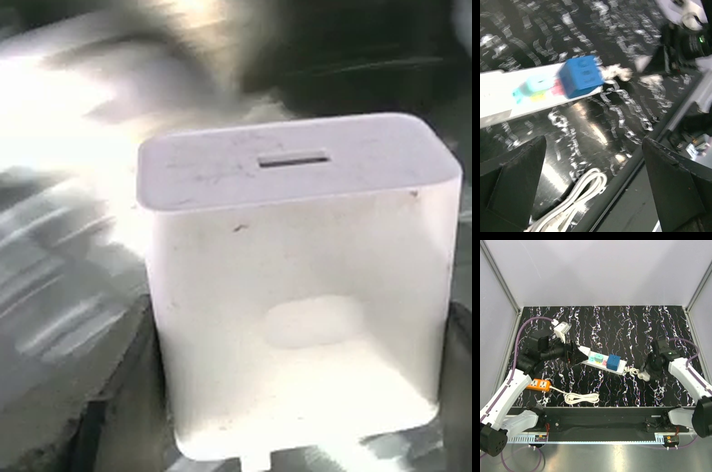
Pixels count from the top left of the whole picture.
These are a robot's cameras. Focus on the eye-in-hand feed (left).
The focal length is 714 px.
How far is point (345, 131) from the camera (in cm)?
13.0
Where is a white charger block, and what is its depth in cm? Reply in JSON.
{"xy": [295, 252], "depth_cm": 11.3}
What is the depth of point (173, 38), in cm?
18.0
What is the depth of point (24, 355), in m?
0.26
